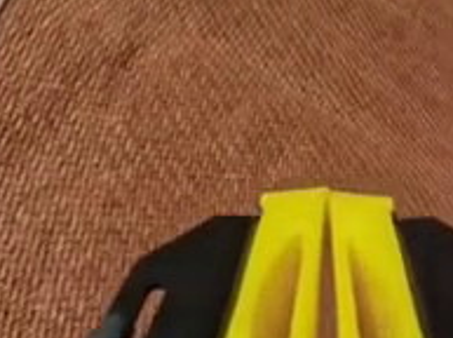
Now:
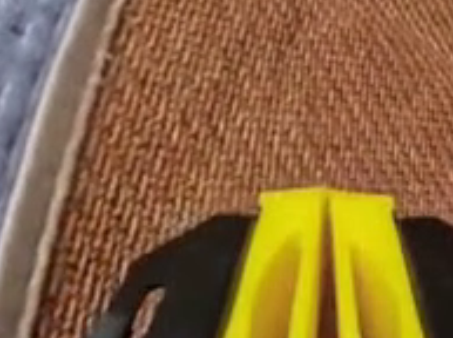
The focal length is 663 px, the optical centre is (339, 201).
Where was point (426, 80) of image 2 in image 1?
[249, 96]
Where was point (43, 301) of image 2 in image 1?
out of view
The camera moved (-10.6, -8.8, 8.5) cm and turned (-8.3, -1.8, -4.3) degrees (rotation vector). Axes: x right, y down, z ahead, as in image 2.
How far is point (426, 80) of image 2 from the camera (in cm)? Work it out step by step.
In image 1: (249, 96)
Lens distortion: small
With the camera's turn undone = (249, 96) rotated by (8.3, 1.8, 4.3) degrees = (279, -11)
Parallax in x = 279 - 426 = -147 px
Pixels from centre = 279 - 339 = -60 px
Depth = (focal length · move right - pixels from centre · move ahead) / parallax = (663 · (-10.6) - (-60) · 8.5) / (-147) = (-7027.8 - (-510)) / (-147) = -6517.8 / (-147) = 44.3 cm
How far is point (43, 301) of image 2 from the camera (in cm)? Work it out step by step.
In image 1: out of view, so can't triangulate
Depth ≈ 22.5 cm
